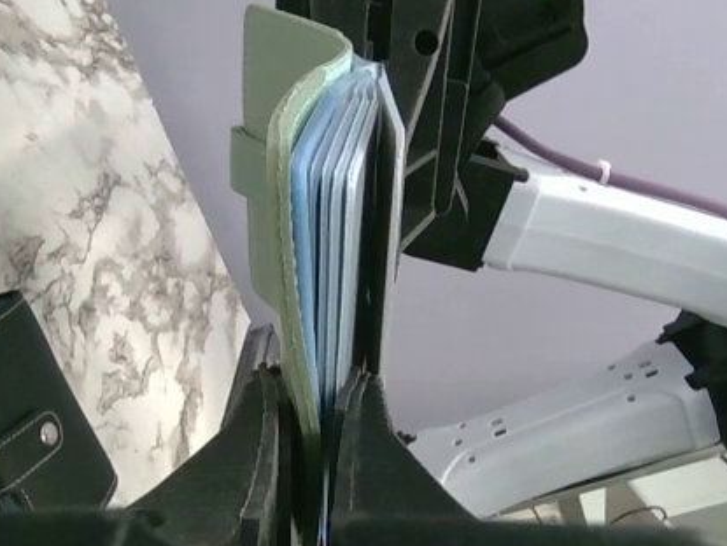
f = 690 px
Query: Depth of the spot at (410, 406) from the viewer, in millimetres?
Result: About 804 millimetres
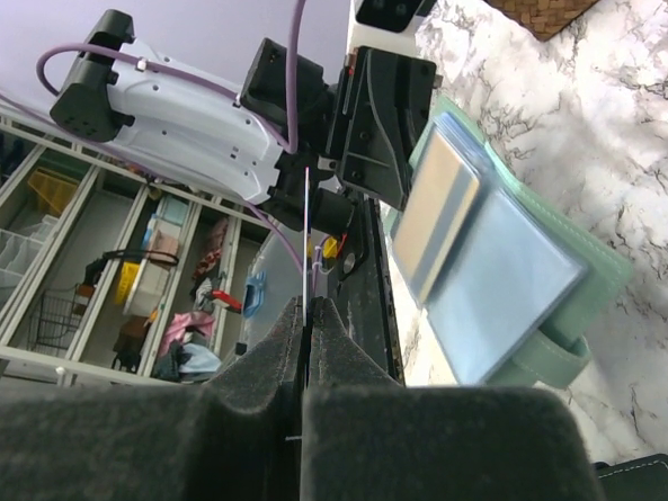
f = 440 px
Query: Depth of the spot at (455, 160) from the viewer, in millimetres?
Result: About 227 millimetres
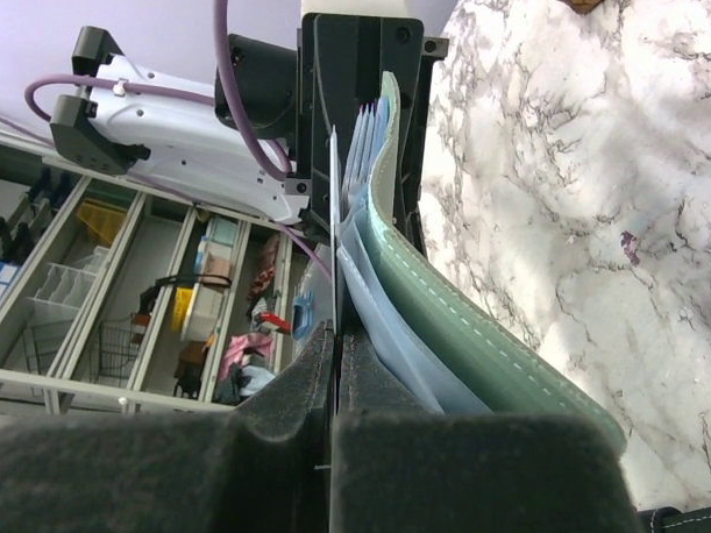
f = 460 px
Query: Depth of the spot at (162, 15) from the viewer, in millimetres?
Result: About 687 millimetres
